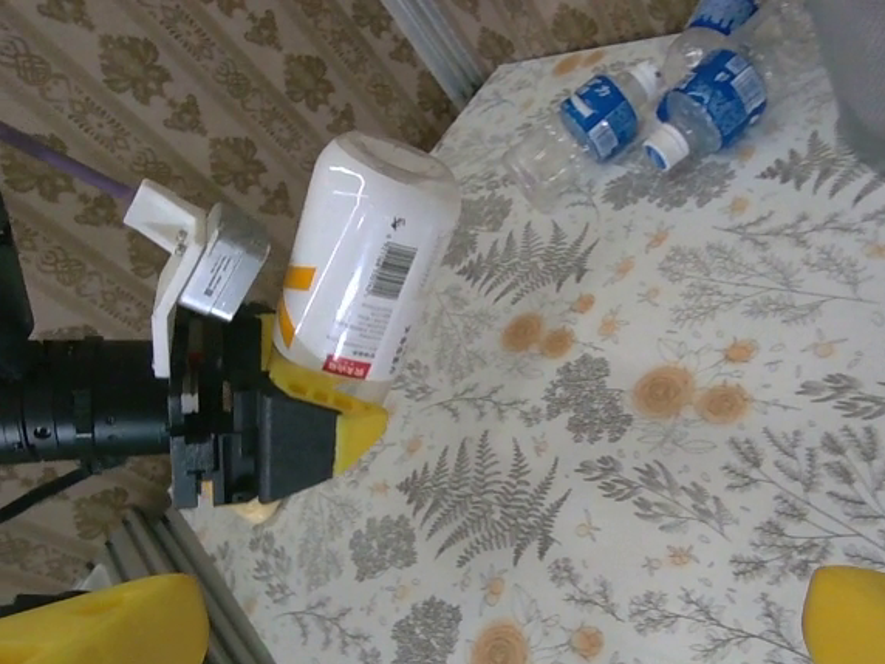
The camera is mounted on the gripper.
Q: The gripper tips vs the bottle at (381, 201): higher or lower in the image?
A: lower
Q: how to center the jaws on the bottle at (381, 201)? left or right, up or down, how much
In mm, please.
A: left: 47 / up: 30
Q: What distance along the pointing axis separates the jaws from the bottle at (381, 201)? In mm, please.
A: 184
